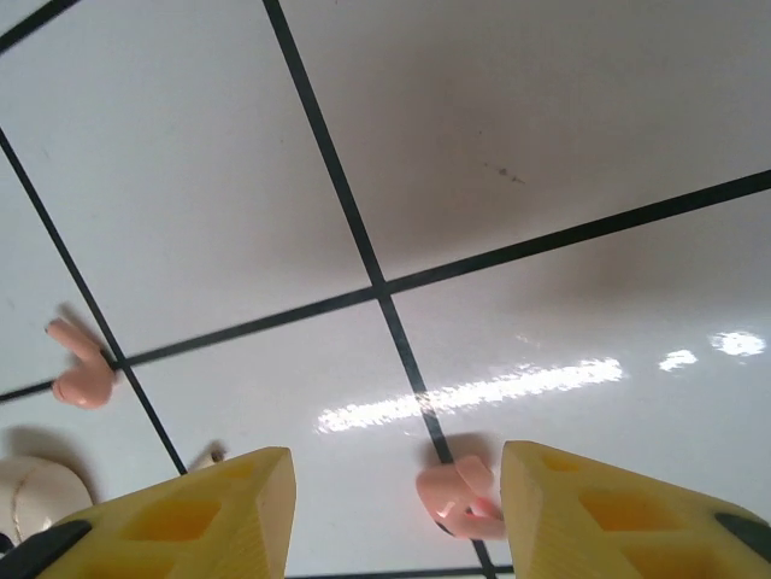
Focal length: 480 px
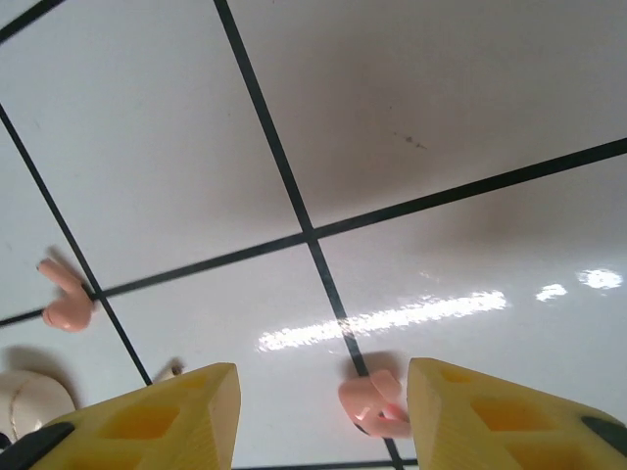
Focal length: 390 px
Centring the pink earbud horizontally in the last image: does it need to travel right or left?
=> right
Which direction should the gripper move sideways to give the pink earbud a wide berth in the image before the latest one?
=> right
